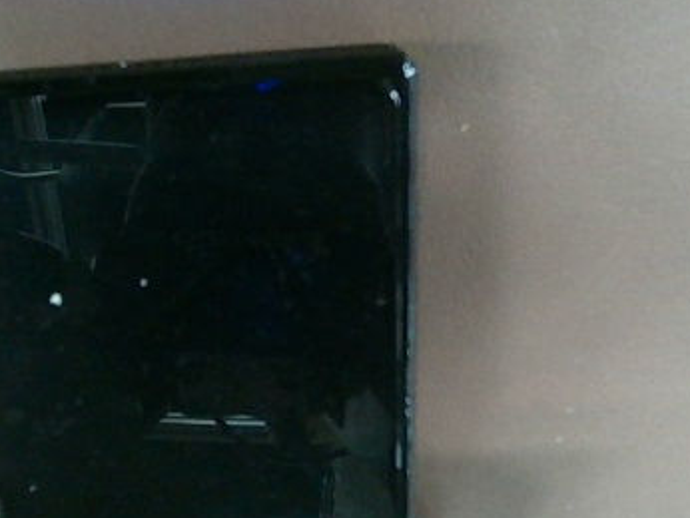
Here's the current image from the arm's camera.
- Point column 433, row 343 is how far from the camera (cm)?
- 13.0cm from the camera.
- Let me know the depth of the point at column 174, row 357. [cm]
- The point at column 174, row 357 sits about 11.6cm away.
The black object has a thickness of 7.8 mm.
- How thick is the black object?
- The black object is 7.8 mm thick.
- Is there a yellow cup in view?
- No, there is no yellow cup in view.
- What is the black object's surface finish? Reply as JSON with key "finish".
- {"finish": "glossy"}
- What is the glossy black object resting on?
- A plain brownish-grey surface
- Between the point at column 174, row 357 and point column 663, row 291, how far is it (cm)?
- About 7.9cm, straight-line.
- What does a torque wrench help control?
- How tightly a bolt is turned
